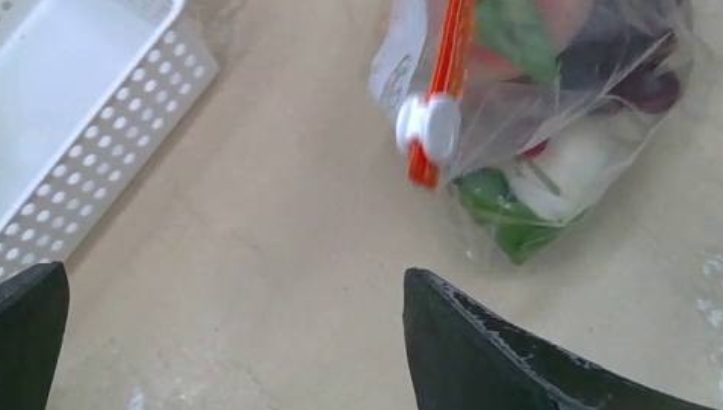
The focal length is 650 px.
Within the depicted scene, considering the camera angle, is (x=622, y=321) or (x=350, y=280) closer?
(x=622, y=321)

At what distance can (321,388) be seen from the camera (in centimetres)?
37.3

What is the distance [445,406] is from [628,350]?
26.5 cm

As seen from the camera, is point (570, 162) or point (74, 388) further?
point (74, 388)

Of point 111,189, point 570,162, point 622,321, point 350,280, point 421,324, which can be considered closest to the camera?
point 421,324

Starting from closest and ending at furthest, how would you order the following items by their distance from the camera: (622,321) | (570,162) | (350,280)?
(570,162) → (622,321) → (350,280)

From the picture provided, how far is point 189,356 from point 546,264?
21.3 centimetres

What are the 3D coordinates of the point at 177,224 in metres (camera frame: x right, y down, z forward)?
(-0.122, 0.013, 0.420)

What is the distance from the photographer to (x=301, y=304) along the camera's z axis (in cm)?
38.9

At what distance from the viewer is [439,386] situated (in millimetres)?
121

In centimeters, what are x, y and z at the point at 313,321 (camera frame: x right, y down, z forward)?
(-2.9, 6.8, 38.5)

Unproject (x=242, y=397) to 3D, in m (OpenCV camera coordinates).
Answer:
(-0.070, 0.111, 0.379)

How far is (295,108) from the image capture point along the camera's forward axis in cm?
42.8

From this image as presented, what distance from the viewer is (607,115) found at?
0.294 meters

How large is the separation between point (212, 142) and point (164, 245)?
0.076m

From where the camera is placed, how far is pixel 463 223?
383 millimetres

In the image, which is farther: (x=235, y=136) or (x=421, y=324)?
(x=235, y=136)

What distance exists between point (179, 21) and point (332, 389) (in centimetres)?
23.2

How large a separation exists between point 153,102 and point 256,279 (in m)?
0.131

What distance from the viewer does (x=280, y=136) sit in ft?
1.389

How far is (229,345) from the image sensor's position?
389 mm

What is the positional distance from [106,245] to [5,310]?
0.340 meters

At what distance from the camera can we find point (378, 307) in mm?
380
